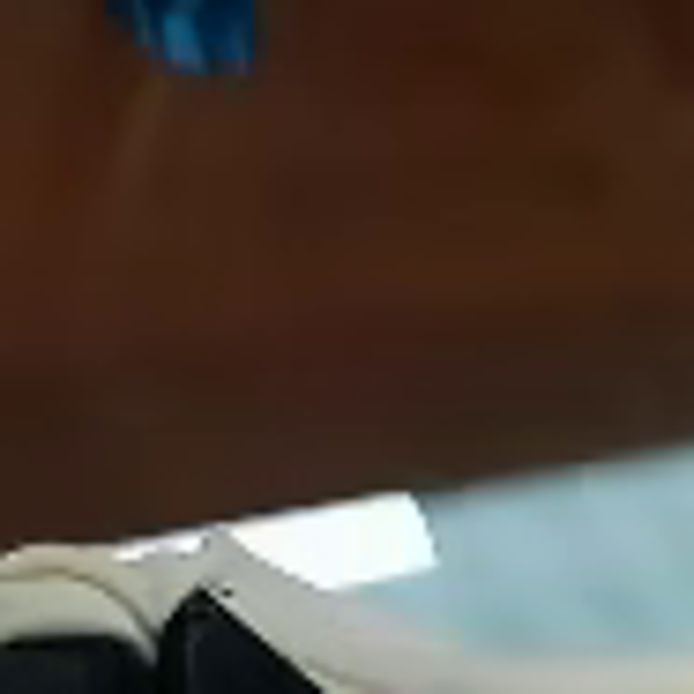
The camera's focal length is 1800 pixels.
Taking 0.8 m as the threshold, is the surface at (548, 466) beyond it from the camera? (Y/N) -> Y
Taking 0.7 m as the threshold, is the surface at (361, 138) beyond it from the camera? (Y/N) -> Y
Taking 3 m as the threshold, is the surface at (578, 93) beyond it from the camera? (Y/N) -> N
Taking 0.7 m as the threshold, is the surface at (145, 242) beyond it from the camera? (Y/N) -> Y
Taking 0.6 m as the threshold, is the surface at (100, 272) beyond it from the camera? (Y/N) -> Y
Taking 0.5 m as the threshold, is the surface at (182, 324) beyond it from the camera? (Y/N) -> Y
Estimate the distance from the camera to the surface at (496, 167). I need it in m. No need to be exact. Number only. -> 1.24
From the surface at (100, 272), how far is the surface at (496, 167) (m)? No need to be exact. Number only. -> 0.35
